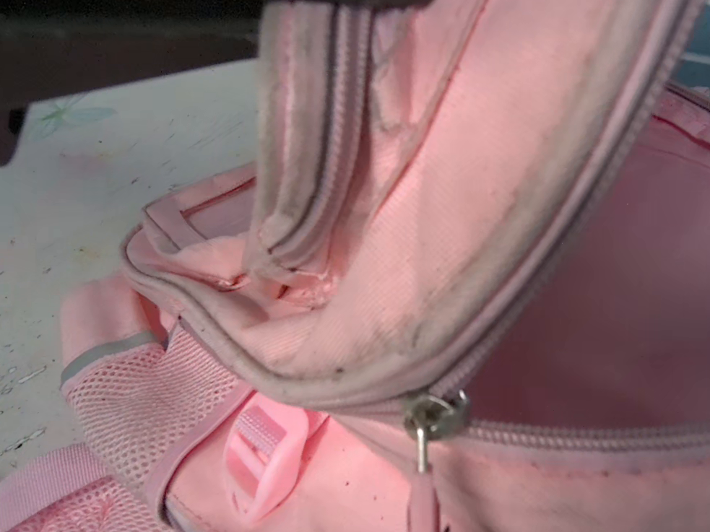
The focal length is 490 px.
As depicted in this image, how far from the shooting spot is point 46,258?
42.2cm

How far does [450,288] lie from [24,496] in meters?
0.228

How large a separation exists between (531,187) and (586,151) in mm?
10

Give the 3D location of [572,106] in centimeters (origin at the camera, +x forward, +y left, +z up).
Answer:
(7.5, -3.5, 2.4)

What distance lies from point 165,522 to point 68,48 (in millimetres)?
169

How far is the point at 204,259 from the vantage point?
0.191m

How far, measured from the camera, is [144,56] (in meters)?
0.081

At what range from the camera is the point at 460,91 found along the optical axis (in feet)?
0.297

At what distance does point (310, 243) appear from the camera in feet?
0.374

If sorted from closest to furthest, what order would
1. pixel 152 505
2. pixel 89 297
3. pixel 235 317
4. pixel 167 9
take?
1. pixel 167 9
2. pixel 235 317
3. pixel 152 505
4. pixel 89 297

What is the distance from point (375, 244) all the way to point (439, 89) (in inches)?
1.26

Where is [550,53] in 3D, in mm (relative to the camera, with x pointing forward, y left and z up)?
(78, -33, 33)

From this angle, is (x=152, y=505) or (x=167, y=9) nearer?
(x=167, y=9)

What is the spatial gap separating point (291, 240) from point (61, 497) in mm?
177

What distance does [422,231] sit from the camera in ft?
0.316

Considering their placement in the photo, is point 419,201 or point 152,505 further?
point 152,505

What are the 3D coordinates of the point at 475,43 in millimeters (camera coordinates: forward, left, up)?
(89, -23, 38)

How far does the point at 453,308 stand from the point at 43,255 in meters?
0.425

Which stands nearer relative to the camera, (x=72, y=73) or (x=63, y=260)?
(x=72, y=73)

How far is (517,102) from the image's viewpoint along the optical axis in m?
0.083

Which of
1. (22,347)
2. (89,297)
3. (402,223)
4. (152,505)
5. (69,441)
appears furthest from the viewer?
(22,347)

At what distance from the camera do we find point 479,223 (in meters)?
0.087

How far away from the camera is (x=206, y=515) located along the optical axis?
0.174 meters
